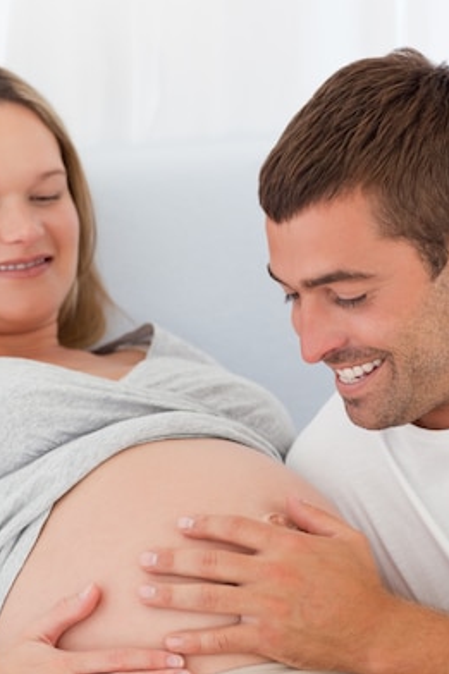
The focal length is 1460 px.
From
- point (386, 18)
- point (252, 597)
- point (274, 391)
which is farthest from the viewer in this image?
point (386, 18)

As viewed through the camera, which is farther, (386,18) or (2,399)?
(386,18)

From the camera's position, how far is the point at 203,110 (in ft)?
8.30

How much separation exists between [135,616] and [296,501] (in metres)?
0.20

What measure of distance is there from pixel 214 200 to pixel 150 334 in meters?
0.26

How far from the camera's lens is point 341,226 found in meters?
1.47

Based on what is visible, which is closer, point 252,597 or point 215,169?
point 252,597

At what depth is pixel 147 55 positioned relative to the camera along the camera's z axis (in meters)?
2.47

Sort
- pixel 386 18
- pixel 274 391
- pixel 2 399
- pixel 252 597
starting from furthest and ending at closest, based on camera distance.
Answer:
1. pixel 386 18
2. pixel 274 391
3. pixel 2 399
4. pixel 252 597

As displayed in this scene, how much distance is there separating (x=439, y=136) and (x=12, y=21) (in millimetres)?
1091

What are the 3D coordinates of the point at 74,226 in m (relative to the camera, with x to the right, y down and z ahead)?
(-0.21, -0.16, 2.06)

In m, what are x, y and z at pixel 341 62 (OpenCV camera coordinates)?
(0.21, -0.49, 2.61)

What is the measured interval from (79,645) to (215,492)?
22 centimetres

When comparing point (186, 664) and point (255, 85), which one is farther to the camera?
point (255, 85)

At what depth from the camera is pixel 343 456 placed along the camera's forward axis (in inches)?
66.7

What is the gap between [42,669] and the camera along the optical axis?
143 cm

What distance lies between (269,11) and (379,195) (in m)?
1.13

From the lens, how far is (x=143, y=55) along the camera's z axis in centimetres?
247

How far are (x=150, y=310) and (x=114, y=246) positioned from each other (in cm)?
11

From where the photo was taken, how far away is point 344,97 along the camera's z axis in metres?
1.52

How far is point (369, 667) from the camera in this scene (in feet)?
4.63

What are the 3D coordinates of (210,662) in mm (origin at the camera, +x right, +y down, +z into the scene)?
(-14, 322, 1450)

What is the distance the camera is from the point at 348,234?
1474 mm
